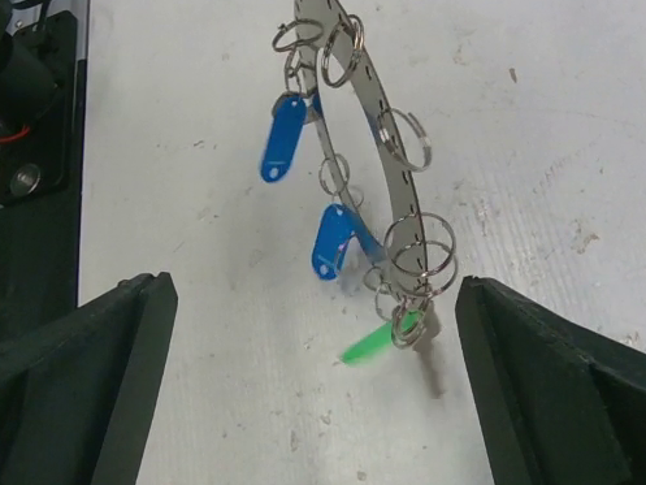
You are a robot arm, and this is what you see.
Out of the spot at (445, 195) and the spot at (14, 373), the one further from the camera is the spot at (445, 195).
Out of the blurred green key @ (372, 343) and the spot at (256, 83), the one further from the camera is the spot at (256, 83).
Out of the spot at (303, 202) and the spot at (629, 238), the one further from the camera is the spot at (303, 202).
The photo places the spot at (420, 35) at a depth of 41.3 cm.
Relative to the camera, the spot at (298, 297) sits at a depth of 37.0 cm.
